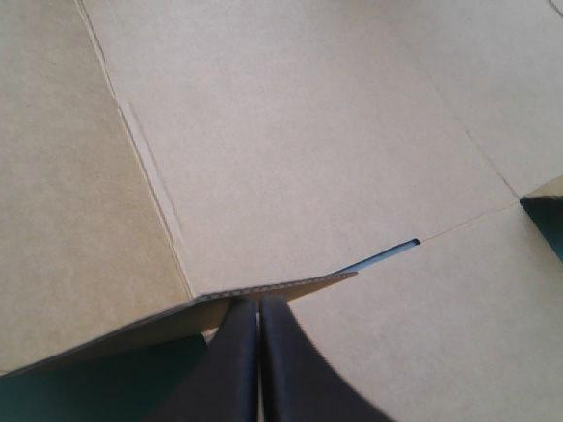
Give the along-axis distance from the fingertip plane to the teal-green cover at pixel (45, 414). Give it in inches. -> 2.4
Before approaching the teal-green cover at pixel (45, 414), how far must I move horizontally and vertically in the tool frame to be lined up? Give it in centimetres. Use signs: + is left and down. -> 9.0, 8.5
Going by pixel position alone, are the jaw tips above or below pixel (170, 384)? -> above
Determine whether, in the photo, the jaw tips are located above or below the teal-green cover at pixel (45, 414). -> above
